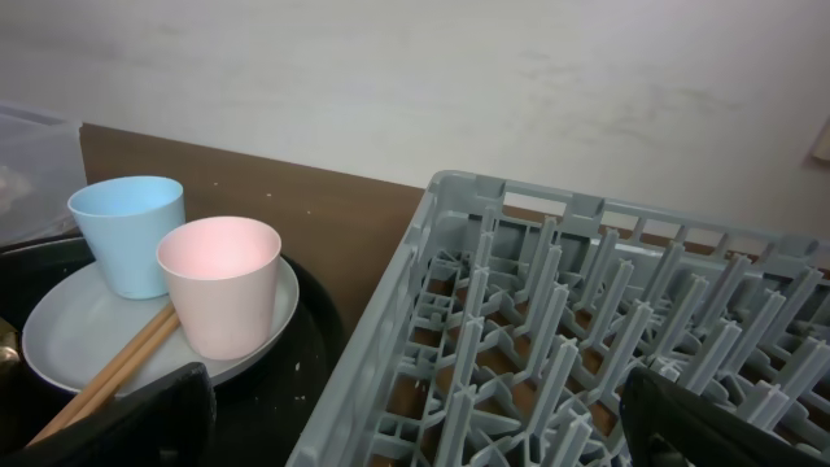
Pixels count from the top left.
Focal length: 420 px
With the camera held level facing south, which way from centre lies the white plate at (84,322), west or east?
A. east B. west
Answer:
A.
From the camera's view, to which side is the pale pink cup at (217,254) displaced from the gripper, left or right?
A. right B. left
Answer:
B.
If someone looks at a mirrored copy of this photo, which side, left or right, should they search for the pale pink cup at (217,254)?
A. right B. left
Answer:
A.
